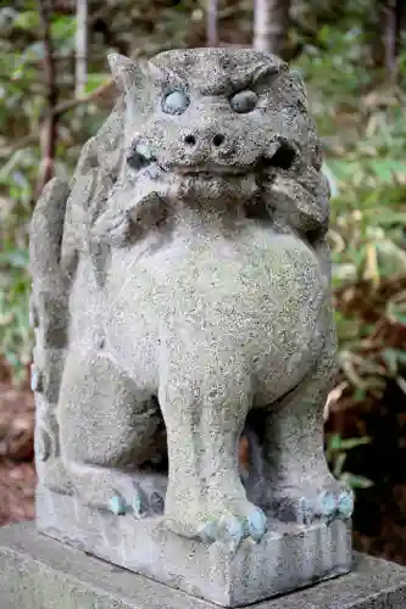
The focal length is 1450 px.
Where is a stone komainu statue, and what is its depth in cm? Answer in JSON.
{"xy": [188, 301], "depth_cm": 211.3}
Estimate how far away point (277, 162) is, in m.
2.17
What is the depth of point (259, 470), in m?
2.29
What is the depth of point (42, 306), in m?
2.37
